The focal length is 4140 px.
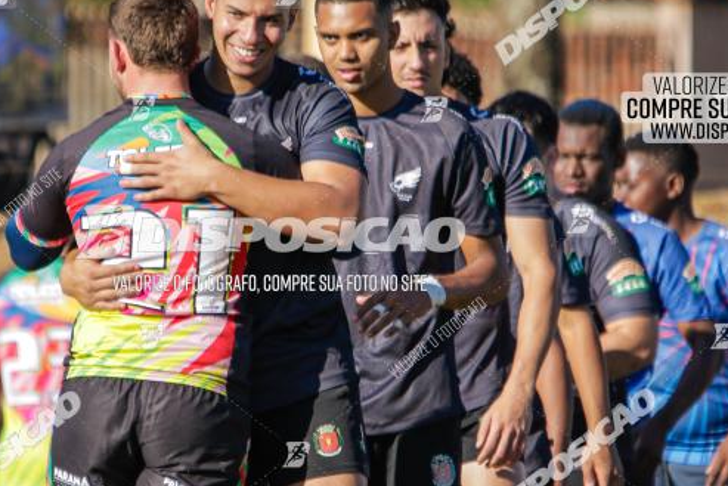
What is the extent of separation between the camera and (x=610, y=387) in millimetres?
16972

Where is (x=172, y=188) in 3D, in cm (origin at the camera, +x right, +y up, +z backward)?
(-58, 16, -1241)

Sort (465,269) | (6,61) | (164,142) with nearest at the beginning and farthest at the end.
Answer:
(164,142) → (465,269) → (6,61)

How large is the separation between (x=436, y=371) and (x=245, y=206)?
2.60 m

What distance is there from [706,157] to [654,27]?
12.9 feet

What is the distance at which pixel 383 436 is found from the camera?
14.9 metres

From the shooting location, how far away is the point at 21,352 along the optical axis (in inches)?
730

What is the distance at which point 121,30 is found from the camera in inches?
504

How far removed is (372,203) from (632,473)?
2443 millimetres

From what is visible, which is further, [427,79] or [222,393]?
[427,79]

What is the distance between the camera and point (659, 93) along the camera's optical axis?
20.6m

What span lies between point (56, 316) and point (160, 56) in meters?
5.95

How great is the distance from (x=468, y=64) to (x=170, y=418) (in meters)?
5.66

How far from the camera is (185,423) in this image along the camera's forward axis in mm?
12467

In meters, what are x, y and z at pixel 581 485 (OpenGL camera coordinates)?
(0.86, -0.96, -16.45)

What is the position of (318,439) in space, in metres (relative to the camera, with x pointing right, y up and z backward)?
(-0.15, -0.64, -13.48)

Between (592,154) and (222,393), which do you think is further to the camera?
(592,154)

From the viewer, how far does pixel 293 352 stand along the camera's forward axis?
13629 mm

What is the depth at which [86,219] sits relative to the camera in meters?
12.7

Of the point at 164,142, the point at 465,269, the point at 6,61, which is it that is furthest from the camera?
the point at 6,61

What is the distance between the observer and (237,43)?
45.3 ft

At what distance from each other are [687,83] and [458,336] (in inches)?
222

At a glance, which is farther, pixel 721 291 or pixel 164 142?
pixel 721 291
